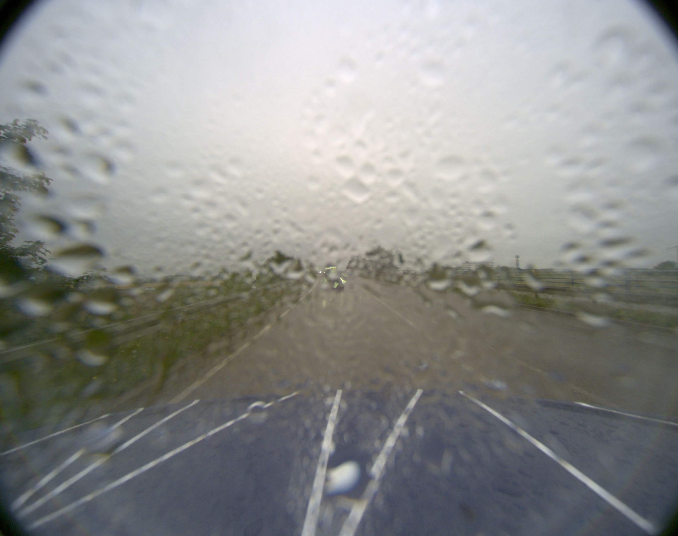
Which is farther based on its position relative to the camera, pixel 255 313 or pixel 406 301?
pixel 406 301

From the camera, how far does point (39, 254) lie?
17.0 ft

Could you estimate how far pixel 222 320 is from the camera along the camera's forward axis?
20.5 ft

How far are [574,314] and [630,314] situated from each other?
1.28 metres

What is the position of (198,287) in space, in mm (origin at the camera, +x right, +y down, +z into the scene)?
(-13818, 1610, 23204)

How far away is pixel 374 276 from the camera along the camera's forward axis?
37116mm

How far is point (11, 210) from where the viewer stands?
4.73 metres

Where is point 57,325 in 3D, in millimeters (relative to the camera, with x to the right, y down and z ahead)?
(-9157, 1776, 7706)

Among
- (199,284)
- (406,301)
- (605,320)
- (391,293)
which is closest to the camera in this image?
(605,320)

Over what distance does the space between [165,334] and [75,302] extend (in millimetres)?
3903

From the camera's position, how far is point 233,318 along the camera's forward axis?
631 cm

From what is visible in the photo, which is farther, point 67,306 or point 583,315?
point 583,315

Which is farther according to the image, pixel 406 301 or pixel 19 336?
pixel 406 301

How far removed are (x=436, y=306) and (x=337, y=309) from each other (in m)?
4.25

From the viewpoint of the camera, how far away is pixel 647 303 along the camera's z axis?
6141 millimetres

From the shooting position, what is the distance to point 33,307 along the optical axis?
5.09 metres

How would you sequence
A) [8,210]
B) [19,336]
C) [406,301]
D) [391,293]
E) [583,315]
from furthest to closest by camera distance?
[391,293] → [406,301] → [583,315] → [19,336] → [8,210]

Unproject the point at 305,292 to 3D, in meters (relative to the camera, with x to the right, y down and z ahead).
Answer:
(-2.49, 1.53, 16.85)

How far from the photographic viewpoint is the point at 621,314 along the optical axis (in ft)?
22.6

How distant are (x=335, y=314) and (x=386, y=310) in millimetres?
1999

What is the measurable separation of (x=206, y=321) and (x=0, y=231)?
3523 millimetres

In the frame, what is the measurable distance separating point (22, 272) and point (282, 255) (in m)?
30.7

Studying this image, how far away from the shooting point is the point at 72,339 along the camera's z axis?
17.4 ft
